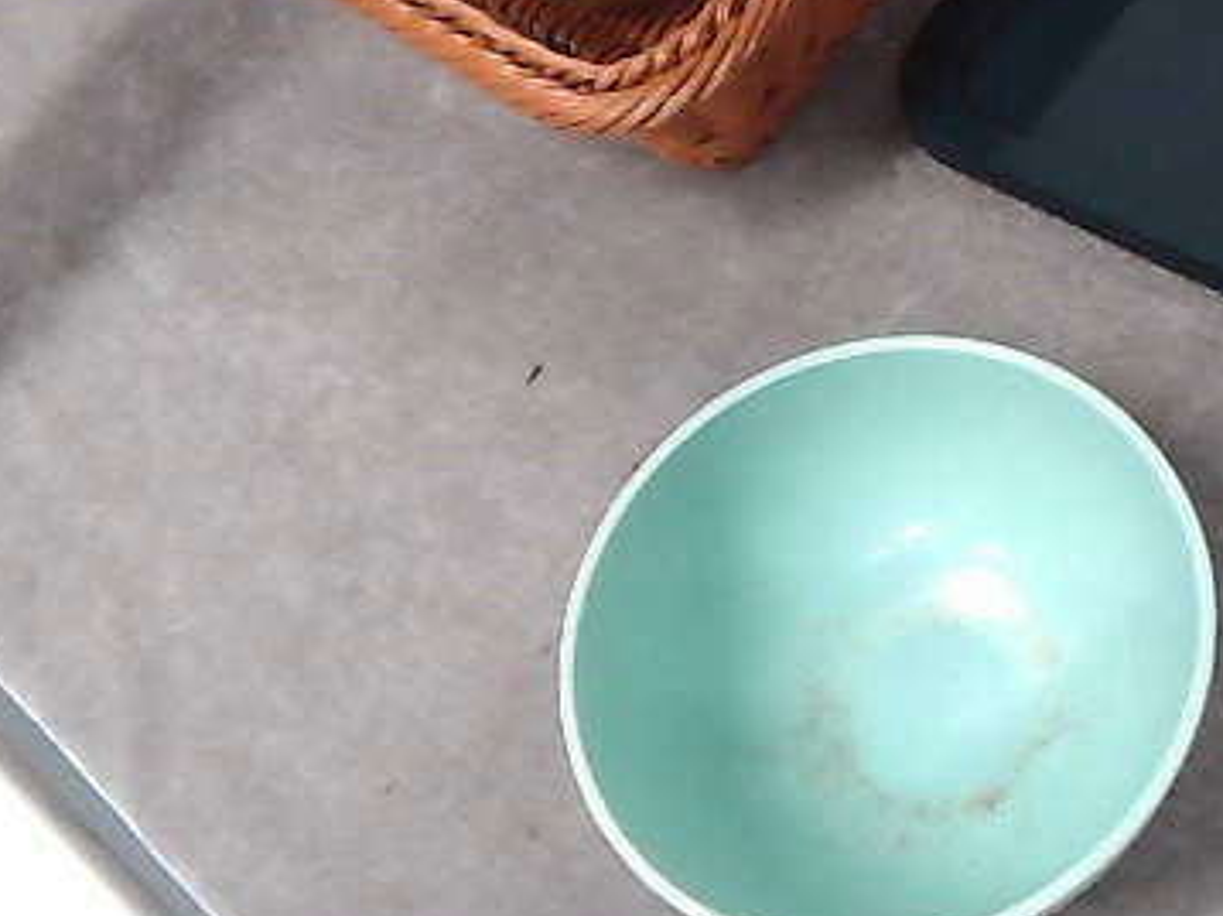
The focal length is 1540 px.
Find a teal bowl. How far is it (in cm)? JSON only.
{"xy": [896, 613], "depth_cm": 33.2}
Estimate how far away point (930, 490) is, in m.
0.320
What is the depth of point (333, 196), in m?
0.442
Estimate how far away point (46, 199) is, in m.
0.484
